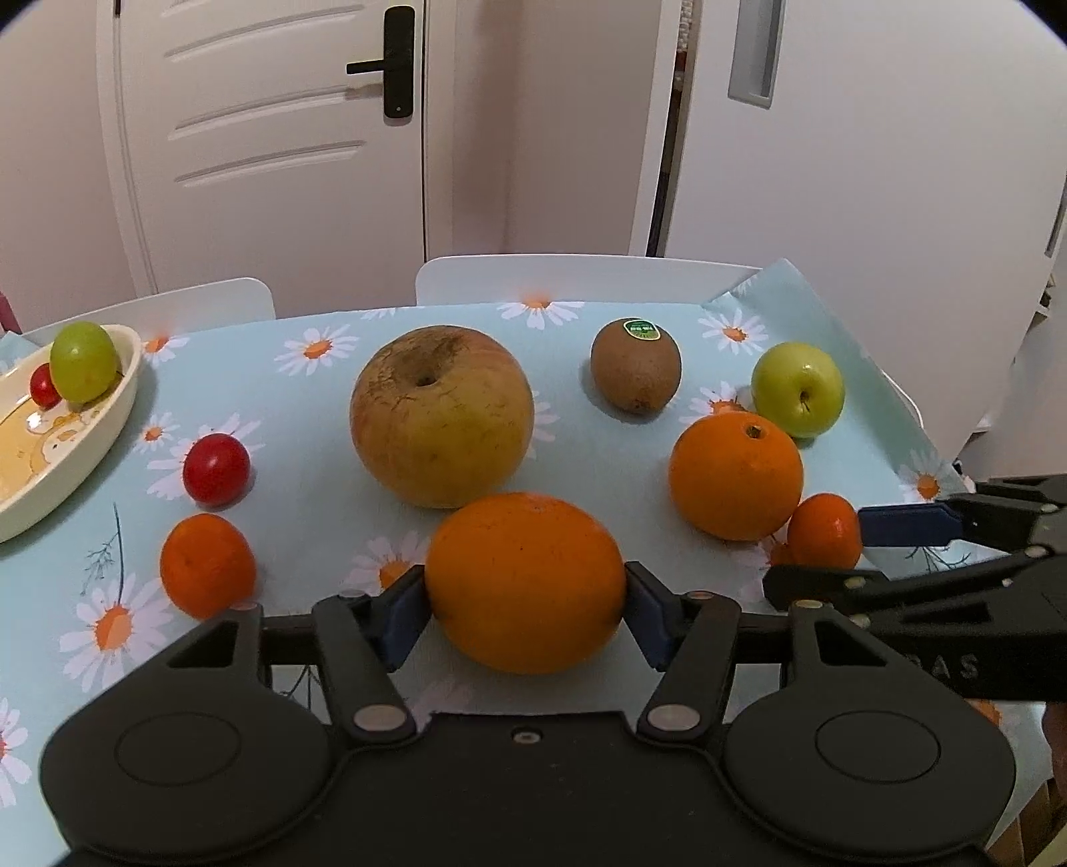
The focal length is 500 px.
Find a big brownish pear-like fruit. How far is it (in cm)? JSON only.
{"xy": [442, 417], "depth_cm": 16.2}
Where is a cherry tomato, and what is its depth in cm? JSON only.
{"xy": [215, 467], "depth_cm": 18.2}
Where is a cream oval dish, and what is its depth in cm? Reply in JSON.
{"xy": [101, 427], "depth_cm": 18.3}
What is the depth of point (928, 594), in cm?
9.6
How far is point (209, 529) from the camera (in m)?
0.147
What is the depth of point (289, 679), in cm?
14.2
